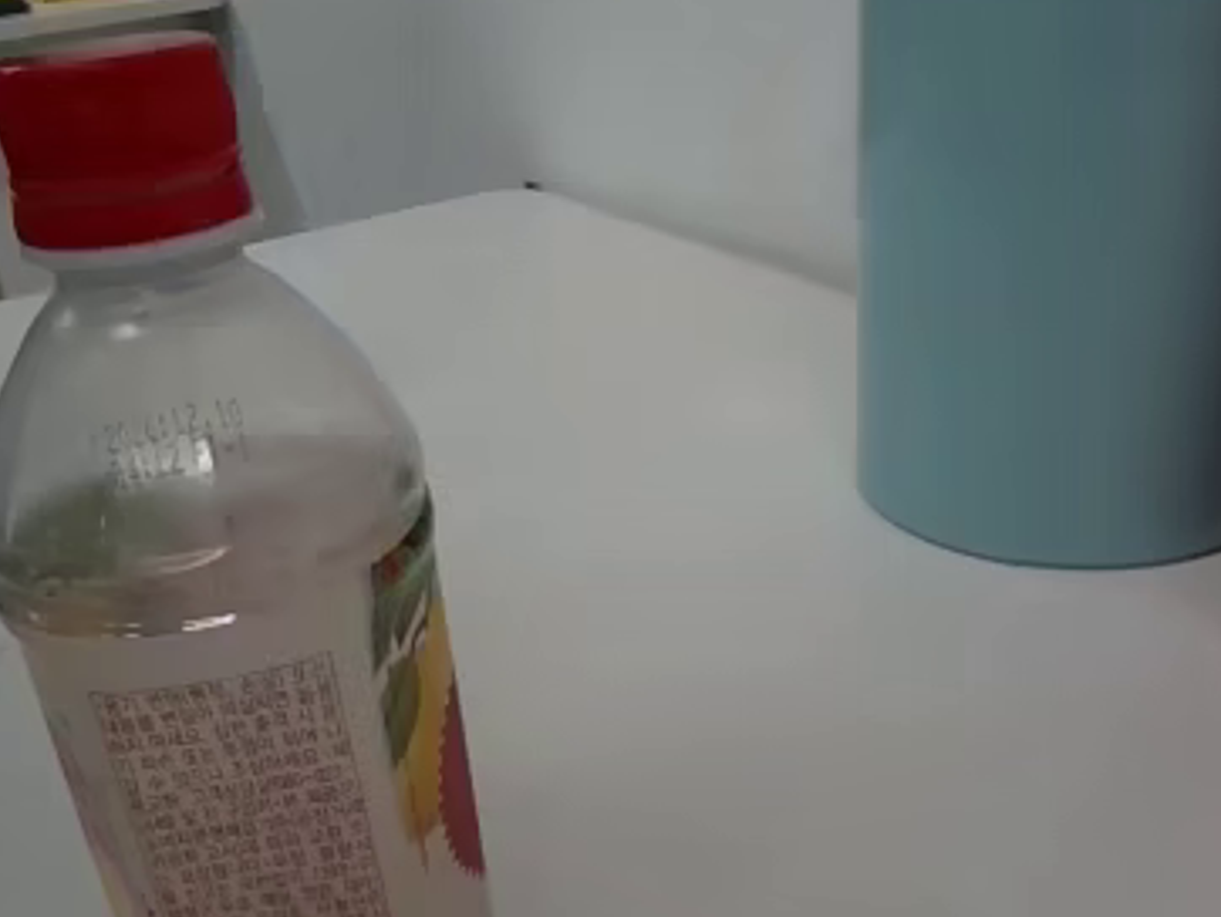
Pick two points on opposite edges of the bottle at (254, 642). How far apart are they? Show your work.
Actual span ≈ 5.9 cm
Edge pixels: (41, 705), (436, 589)
Span in the image = √((436 − 41)² + (705 − 589)²) = 412 px
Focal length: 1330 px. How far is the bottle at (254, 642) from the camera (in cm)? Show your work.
Distance from the camera = focal length × actual span ÷ span in the image = 1330 × 5.9 ÷ 412 = 19.0 cm
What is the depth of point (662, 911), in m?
0.322
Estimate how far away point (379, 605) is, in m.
0.188
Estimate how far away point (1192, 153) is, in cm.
36.4
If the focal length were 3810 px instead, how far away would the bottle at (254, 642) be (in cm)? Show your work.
Distance from the camera = focal length × actual span ÷ span in the image = 3810 × 5.9 ÷ 412 = 54.6 cm
